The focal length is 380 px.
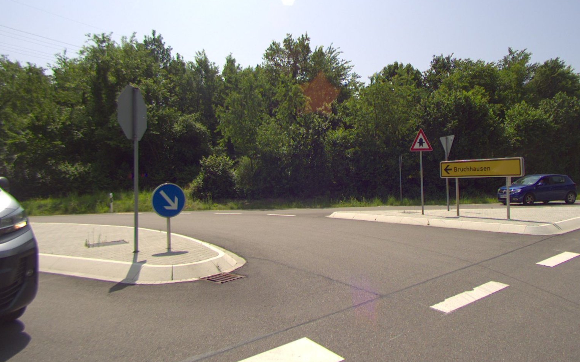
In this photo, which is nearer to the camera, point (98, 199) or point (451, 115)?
point (98, 199)

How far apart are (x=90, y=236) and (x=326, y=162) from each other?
56.6ft

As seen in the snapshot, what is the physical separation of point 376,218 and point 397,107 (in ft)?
49.3

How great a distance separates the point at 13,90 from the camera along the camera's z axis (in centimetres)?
2695

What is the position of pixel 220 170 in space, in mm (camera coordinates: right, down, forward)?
(-4515, -693, 24894)

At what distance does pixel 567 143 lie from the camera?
28.3 metres

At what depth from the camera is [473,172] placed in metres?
11.2

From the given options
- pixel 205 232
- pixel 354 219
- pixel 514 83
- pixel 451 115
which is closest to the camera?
pixel 205 232

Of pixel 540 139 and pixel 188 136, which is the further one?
pixel 188 136

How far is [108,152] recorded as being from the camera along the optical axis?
102 ft

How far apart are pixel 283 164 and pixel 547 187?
14647 mm

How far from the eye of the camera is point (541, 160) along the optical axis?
2780cm

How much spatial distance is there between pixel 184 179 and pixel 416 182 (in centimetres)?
1714

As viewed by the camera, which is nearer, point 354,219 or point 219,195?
point 354,219

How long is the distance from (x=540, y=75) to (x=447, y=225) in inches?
1566

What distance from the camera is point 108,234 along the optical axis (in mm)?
9301

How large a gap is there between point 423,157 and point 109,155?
2392 centimetres

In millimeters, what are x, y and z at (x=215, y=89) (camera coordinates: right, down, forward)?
(-6817, -8197, 35213)

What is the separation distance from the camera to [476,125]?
84.1 ft

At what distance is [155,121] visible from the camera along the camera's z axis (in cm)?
2874

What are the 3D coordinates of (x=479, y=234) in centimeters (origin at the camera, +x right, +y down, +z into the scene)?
(441, 120, 862)

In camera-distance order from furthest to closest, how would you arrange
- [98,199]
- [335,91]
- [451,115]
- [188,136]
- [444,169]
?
[335,91] > [188,136] > [451,115] > [98,199] > [444,169]

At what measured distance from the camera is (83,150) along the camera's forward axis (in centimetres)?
3056
